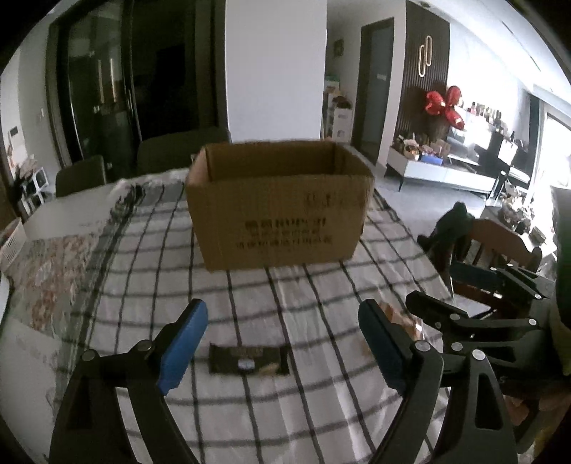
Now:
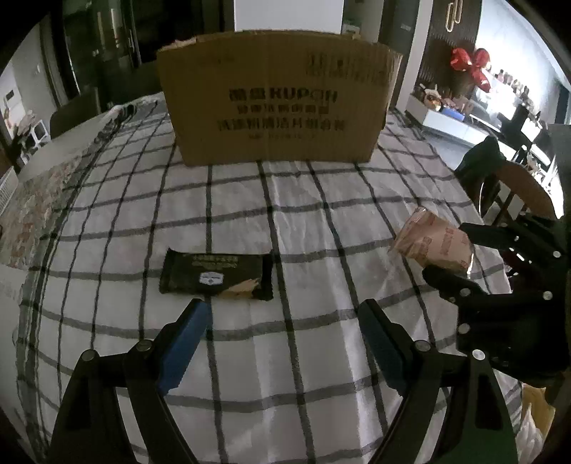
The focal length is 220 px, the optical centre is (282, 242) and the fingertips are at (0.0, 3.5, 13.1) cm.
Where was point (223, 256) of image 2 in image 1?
[252, 348]
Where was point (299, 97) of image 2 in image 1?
[297, 225]
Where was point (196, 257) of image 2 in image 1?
[233, 349]
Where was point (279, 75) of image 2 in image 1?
[282, 210]
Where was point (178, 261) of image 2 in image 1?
[219, 351]
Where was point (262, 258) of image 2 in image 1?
[279, 348]
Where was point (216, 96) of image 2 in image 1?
[234, 226]
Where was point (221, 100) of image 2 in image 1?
[238, 229]
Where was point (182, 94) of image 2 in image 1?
[208, 223]
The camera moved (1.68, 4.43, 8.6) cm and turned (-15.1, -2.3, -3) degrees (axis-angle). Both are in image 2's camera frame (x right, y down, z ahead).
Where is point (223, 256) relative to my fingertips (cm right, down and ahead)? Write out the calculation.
Same point in image 1: (252, 348)
Lens distortion: too large to triangulate
Estimated depth ≈ 16.7 cm
Right of the camera = (x - centre x) × depth / focal length = (223 - 282) × 16.7 / 220 = -4.5 cm
Down from the camera = (y - centre y) × depth / focal length = (256 - 242) × 16.7 / 220 = 1.1 cm
Offset = (right, down, depth) - fingertips = (-4.5, 1.1, 16.7) - (0.0, 3.5, 13.1) = (-4.5, -2.4, 3.6) cm
Between the fingers? no
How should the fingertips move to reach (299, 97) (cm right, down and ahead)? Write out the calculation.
Same point in image 1: (297, 225)
Lens distortion: too large to triangulate
Estimated depth ≈ 17.4 cm
Right of the camera ≈ 1.6 cm
Down from the camera ≈ -13.7 cm
Offset = (right, down, depth) - fingertips = (1.6, -13.7, 17.4) - (0.0, 3.5, 13.1) = (1.6, -17.2, 4.3) cm
Between the fingers? no
